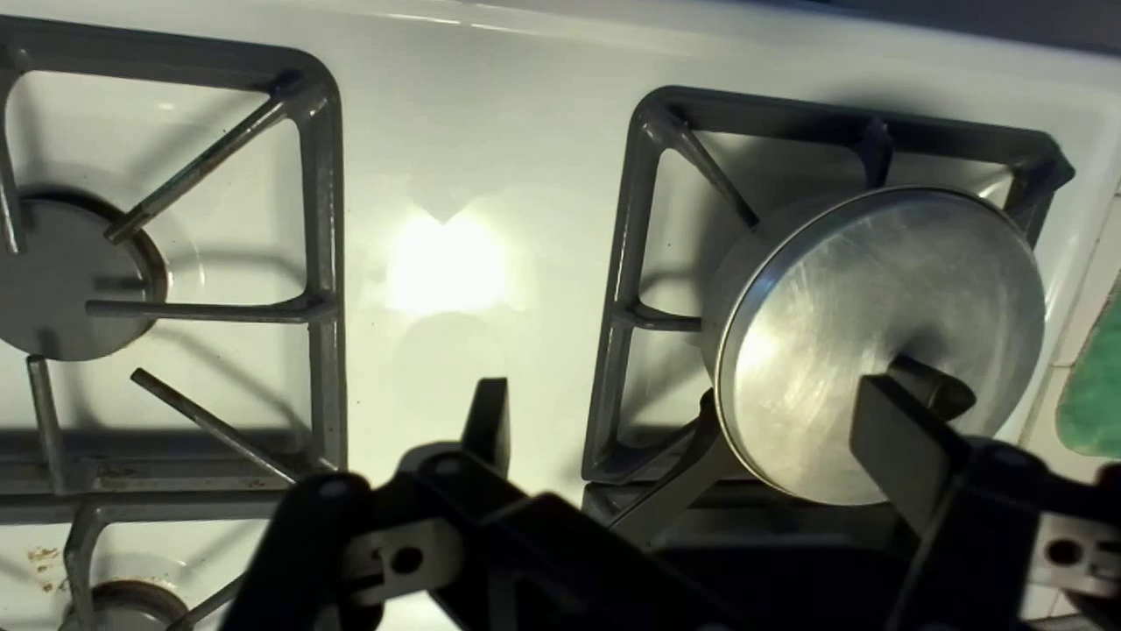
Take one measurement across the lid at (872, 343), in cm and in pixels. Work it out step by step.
Real size ≈ 15.7 cm
Endpoints: (725, 432), (1030, 250)
Size in pixels = √((1030 − 725)² + (432 − 250)²) = 355 px
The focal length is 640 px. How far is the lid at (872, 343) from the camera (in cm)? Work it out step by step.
Depth = focal length × real size / size in pixels = 640 × 15.7 / 355 = 28.3 cm
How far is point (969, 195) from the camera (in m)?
0.275
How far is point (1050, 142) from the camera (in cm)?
37.6
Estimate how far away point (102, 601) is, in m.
0.380
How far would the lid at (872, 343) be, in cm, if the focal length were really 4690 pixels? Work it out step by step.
Depth = focal length × real size / size in pixels = 4690 × 15.7 / 355 = 207.4 cm
